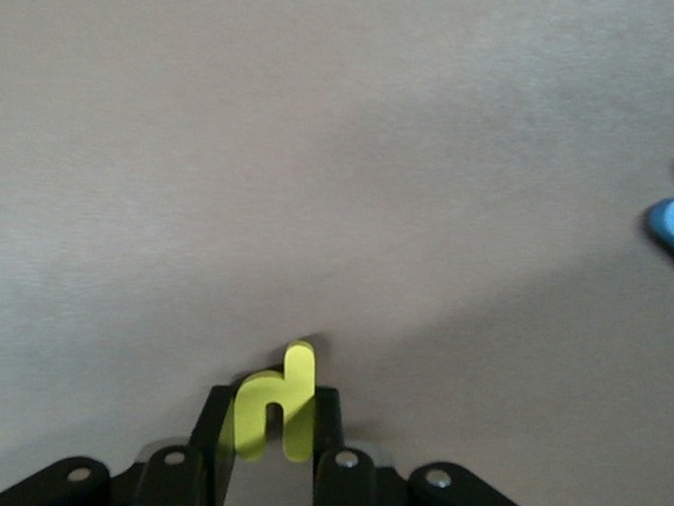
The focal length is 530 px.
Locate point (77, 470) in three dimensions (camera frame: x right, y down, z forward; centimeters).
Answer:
(-5.3, 4.5, 10.7)

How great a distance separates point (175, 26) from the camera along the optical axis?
0.500 ft

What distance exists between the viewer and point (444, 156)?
0.157 meters

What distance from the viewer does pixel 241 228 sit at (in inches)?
6.24

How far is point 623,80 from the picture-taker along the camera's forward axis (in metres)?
0.155

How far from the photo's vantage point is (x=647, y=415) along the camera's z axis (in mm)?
165

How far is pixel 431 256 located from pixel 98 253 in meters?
0.101

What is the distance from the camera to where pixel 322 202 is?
15.8 cm

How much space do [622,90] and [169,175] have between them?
0.134 m

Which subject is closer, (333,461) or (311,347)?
(333,461)

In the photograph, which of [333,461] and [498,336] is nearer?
[333,461]

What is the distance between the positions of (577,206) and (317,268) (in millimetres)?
78

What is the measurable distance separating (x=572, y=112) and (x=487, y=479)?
11.2 centimetres

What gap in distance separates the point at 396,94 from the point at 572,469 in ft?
0.407

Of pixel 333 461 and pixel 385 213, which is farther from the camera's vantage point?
pixel 385 213

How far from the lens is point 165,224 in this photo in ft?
0.519

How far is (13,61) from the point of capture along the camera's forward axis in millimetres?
153

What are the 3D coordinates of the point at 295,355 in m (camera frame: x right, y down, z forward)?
(-0.012, 0.029, 0.151)

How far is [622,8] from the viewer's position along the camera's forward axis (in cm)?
15.3

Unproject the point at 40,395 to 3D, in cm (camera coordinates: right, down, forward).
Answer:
(-9.3, 4.5, 16.4)

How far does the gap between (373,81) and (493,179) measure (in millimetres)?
45
